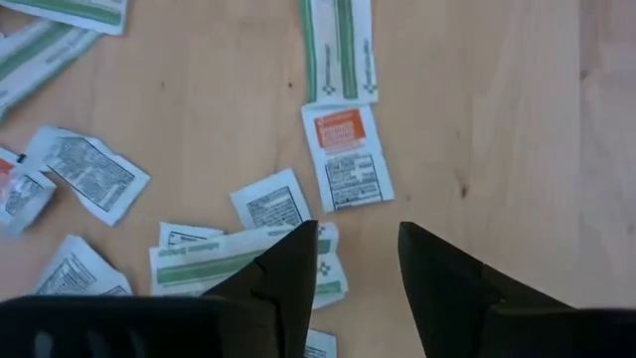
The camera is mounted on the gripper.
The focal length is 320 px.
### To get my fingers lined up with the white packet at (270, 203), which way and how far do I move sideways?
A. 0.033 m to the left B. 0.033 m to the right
A

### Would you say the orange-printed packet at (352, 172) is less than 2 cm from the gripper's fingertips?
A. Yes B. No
B

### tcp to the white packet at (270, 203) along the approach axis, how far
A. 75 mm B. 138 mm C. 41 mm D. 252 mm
C

